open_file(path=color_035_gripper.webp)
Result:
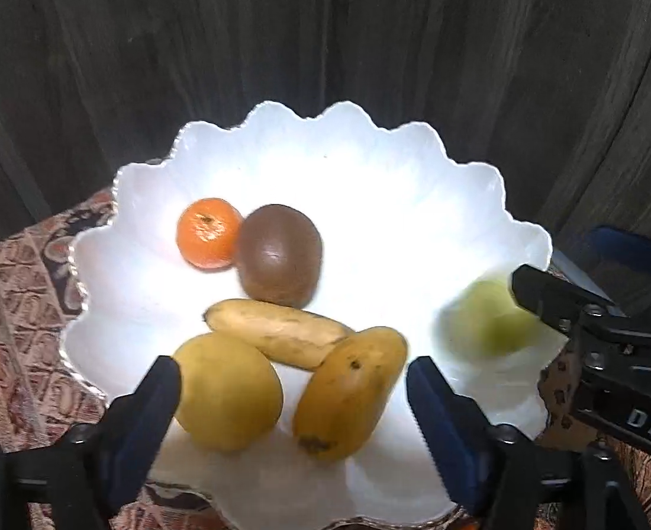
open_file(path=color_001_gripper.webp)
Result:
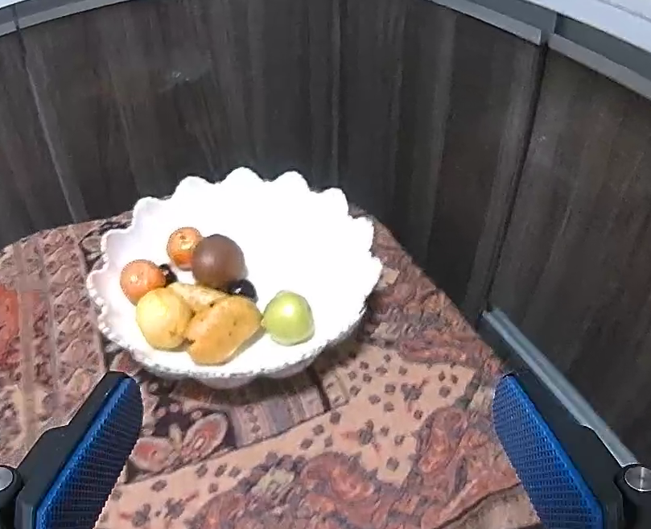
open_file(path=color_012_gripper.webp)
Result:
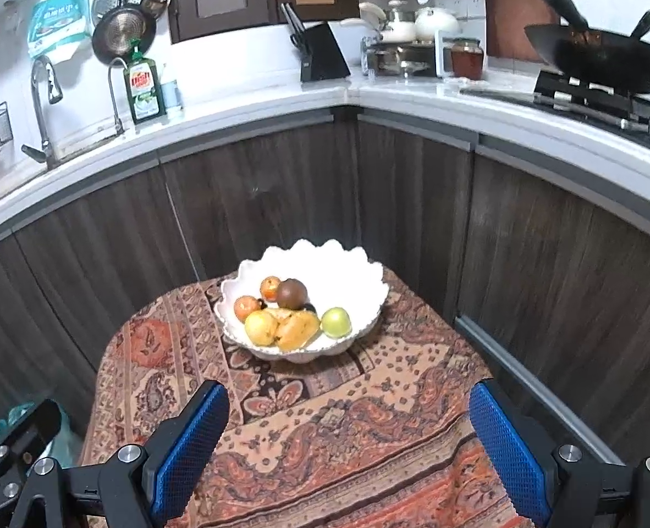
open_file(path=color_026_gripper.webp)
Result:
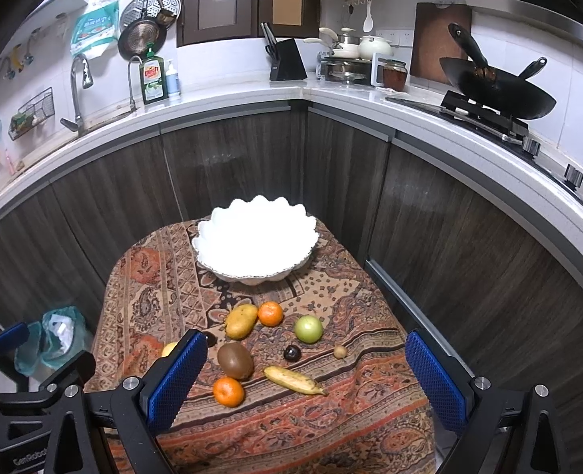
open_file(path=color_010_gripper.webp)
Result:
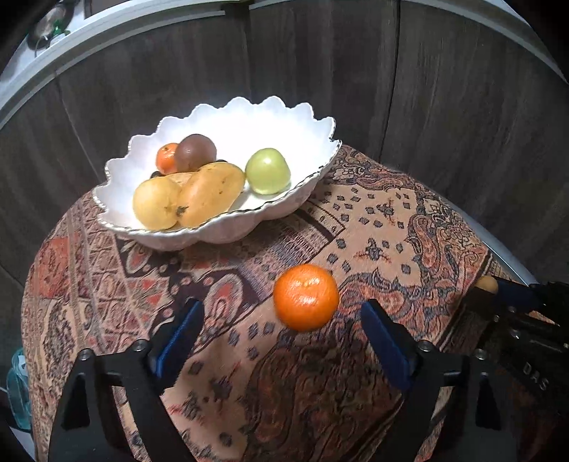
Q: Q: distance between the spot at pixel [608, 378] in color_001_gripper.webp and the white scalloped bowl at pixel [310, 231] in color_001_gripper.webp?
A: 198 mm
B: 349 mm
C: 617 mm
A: B
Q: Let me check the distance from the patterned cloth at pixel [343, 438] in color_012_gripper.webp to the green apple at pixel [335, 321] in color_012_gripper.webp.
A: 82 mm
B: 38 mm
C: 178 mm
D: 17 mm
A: C
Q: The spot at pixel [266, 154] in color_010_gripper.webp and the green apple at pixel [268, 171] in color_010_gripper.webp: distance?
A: 19 mm.
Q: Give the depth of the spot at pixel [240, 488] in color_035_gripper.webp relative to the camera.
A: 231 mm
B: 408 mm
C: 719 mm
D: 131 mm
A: D
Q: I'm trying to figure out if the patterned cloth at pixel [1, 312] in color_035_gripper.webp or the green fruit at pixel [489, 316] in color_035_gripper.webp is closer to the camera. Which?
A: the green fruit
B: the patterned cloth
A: A
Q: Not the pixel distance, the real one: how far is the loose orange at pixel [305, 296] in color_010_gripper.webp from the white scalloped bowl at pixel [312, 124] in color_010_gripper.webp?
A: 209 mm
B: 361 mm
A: A
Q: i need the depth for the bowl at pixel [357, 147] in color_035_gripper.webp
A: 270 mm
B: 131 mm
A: A
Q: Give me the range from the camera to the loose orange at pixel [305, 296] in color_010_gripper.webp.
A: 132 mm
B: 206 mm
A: A
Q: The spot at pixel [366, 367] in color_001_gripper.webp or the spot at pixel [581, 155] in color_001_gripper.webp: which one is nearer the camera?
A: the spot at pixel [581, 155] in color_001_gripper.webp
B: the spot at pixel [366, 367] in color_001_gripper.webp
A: A
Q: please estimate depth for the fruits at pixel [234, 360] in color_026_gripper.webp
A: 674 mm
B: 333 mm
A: B
